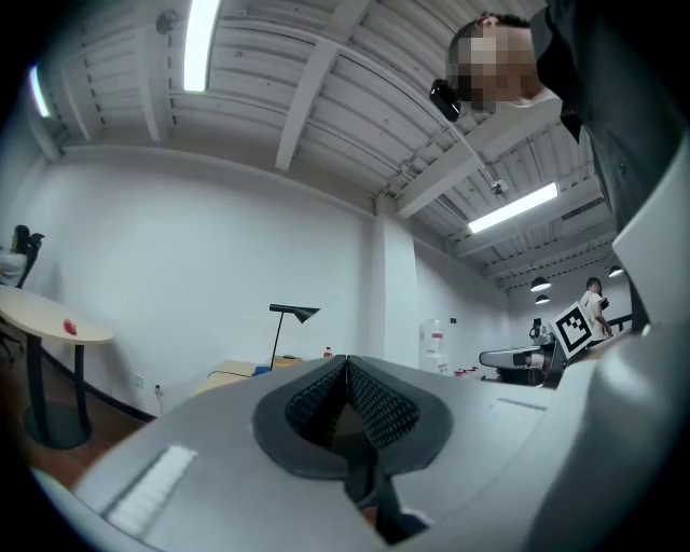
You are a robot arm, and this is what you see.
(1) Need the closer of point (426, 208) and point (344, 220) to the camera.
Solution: Point (344, 220) is in front.
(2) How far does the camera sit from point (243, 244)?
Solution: Roughly 1.36 metres.
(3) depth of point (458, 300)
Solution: I'd estimate 2.78 metres.
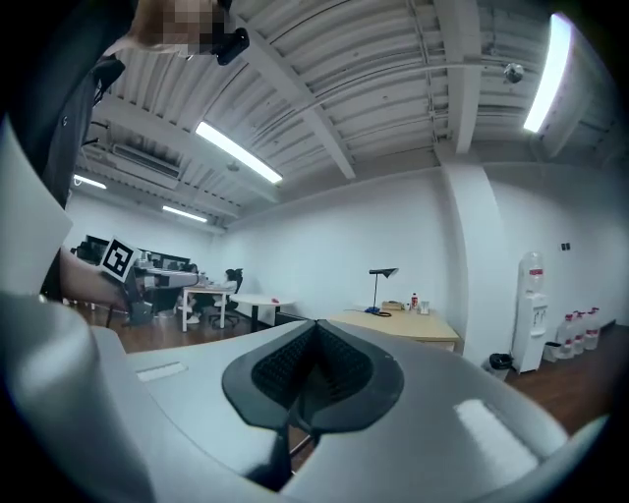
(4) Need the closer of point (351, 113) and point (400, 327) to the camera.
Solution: Point (400, 327) is in front.
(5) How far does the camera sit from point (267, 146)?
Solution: Roughly 2.06 metres.
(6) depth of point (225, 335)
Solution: I'd estimate 2.11 metres.
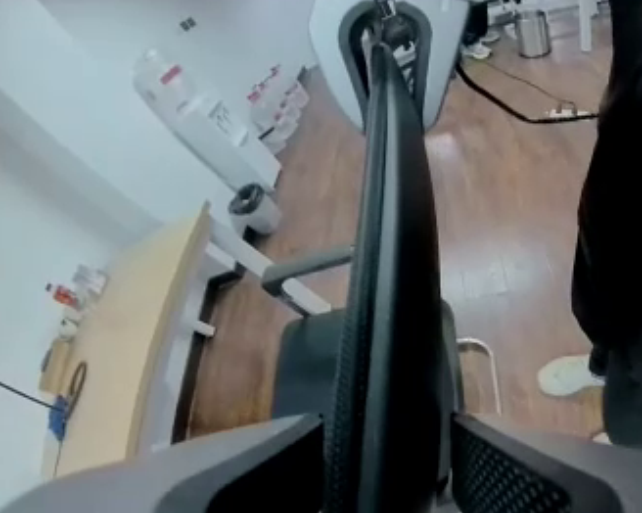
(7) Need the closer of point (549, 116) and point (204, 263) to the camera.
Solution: Point (549, 116) is in front.
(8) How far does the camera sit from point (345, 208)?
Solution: Roughly 1.79 metres.
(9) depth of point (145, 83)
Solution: I'd estimate 1.78 metres.
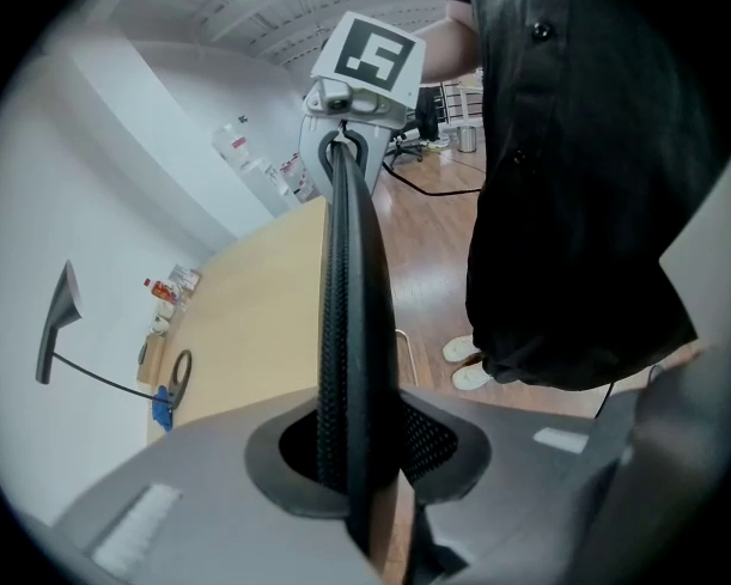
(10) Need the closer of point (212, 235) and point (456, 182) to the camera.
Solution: Point (212, 235) is in front.
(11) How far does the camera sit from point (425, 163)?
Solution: Roughly 1.85 metres.
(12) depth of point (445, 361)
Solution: I'd estimate 0.90 metres.
